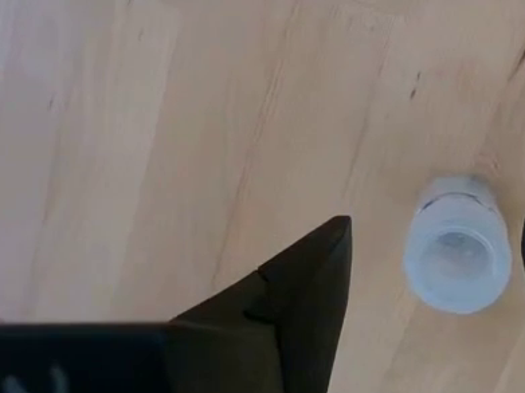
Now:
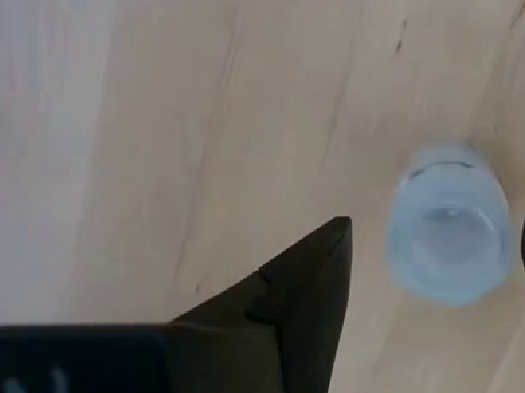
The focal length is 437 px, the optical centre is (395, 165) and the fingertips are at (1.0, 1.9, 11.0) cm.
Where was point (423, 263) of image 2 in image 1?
[435, 279]
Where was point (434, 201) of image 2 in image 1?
[444, 227]
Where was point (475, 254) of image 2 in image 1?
[479, 272]
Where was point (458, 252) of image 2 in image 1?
[464, 271]
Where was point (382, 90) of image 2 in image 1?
[398, 129]
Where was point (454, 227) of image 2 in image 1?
[461, 249]
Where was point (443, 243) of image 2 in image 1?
[452, 263]
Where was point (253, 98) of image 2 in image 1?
[287, 132]
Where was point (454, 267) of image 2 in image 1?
[461, 283]
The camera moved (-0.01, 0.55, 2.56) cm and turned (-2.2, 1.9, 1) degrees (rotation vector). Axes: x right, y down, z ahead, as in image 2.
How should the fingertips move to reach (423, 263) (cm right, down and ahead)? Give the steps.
Match in image 1: (435, 279)
Lens distortion: small
Without the rotation = (435, 279) rotated by (2.2, -1.9, -1) degrees = (422, 260)
Shift in y = 260 − 263 = -3 px, too small to triangulate
Estimated depth ≈ 10.8 cm
Right of the camera = (x − centre x) × depth / focal length = (423 − 395) × 10.8 / 437 = 0.7 cm
Down from the camera = (y − centre y) × depth / focal length = (263 − 165) × 10.8 / 437 = 2.4 cm
From the fingertips = (right, down, depth) − fingertips = (0.7, 2.4, 10.8) − (1.0, 1.9, 11.0) = (-0.3, 0.5, -0.2) cm
Between the fingers? yes
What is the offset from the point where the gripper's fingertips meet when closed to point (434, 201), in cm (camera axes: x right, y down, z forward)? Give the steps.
Match in image 1: (444, 227)
Lens distortion: small
Without the rotation = (444, 227) rotated by (2.2, -1.9, -1) degrees = (430, 209)
Shift in y = 209 − 201 = 8 px, too small to triangulate
Estimated depth ≈ 10.7 cm
Right of the camera = (x − centre x) × depth / focal length = (434 − 395) × 10.7 / 437 = 1.0 cm
Down from the camera = (y − centre y) × depth / focal length = (201 − 165) × 10.7 / 437 = 0.9 cm
From the fingertips = (right, down, depth) − fingertips = (1.0, 0.9, 10.7) − (1.0, 1.9, 11.0) = (0.0, -1.0, -0.3) cm
Between the fingers? maybe
